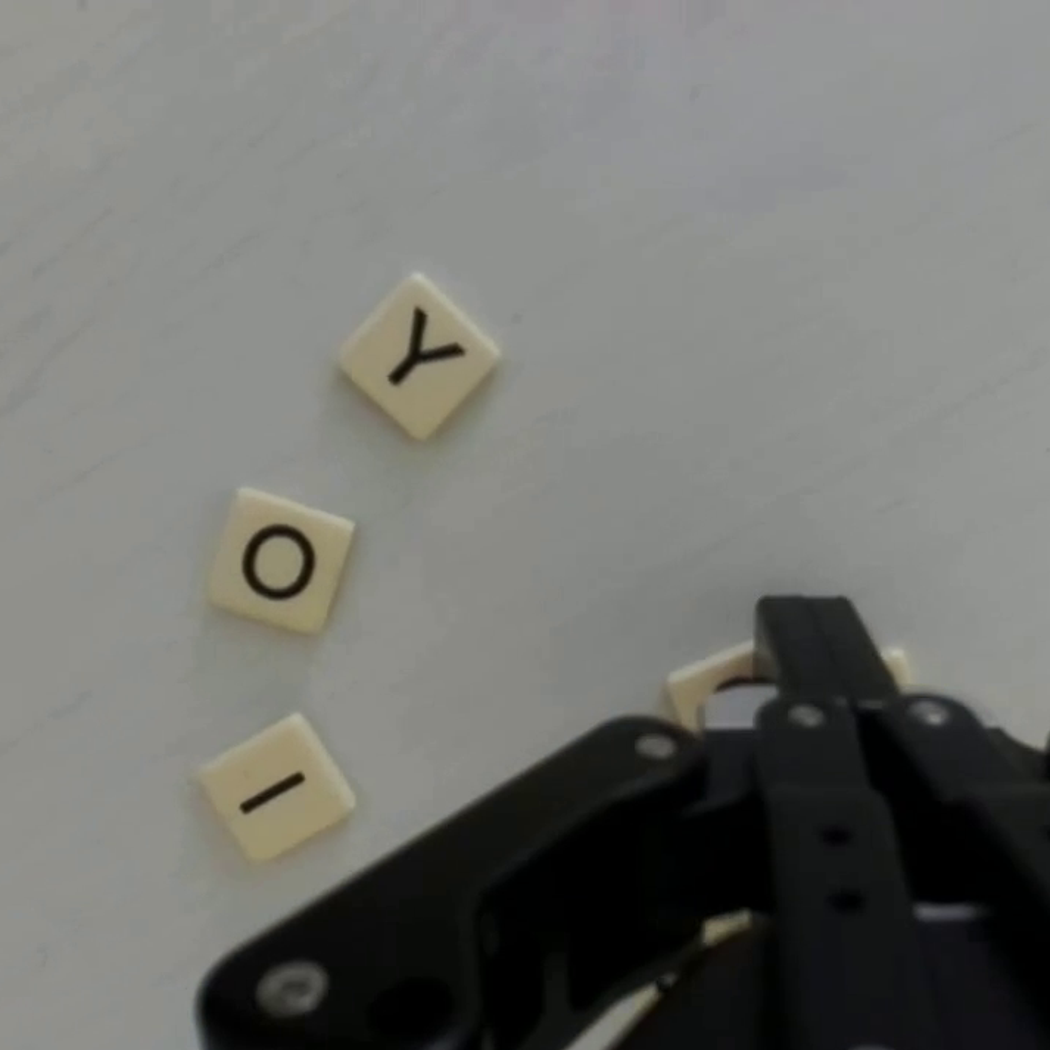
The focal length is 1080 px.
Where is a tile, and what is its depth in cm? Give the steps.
Position in the image: (417, 358)
Opposite edges: (373, 314), (465, 401)
Size in pixels = sqrt((465 - 373)**2 + (401 - 314)**2) = 127 px
Actual size ~ 1.9 cm
Distance = focal length * actual size / size in pixels = 1080 * 1.9 / 127 = 16.2 cm
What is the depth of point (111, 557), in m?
0.168
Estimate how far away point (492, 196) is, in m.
0.165
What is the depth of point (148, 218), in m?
0.162
